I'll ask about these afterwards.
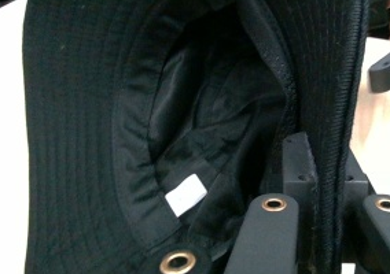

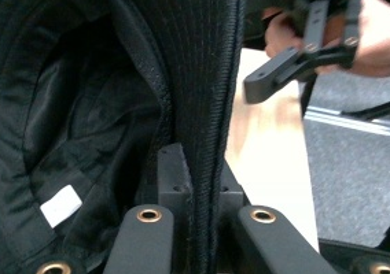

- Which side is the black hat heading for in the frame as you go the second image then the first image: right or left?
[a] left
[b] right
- b
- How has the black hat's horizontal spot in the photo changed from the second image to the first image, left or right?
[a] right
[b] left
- a
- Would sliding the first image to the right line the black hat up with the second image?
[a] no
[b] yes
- a
